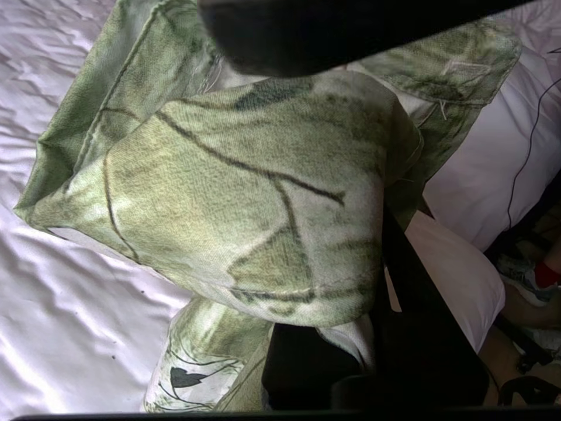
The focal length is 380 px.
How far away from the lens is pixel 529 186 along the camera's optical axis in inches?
40.24

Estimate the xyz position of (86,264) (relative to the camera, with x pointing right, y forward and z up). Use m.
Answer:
(-0.220, 0.445, -0.061)

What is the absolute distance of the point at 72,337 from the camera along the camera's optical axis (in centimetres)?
38.7

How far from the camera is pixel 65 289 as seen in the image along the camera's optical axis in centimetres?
41.9

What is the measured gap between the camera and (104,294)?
1.394 feet

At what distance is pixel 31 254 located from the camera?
0.437 m

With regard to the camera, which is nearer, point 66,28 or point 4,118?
point 4,118

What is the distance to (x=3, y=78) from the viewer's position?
0.611 metres

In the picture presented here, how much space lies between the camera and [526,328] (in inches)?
46.84

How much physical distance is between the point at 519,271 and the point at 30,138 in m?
1.488

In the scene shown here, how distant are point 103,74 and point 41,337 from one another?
34.5 cm

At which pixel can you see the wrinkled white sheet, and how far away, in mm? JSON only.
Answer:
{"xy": [5, 293], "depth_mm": 403}

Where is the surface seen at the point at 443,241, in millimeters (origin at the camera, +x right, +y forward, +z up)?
(263, 588, -50)

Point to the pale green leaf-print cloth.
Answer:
(238, 192)

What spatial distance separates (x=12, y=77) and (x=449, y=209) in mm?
1069

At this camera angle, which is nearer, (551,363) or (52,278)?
(52,278)

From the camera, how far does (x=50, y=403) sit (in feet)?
1.142

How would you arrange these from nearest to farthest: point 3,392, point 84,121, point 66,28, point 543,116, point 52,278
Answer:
point 84,121
point 3,392
point 52,278
point 66,28
point 543,116

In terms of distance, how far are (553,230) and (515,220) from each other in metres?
0.362
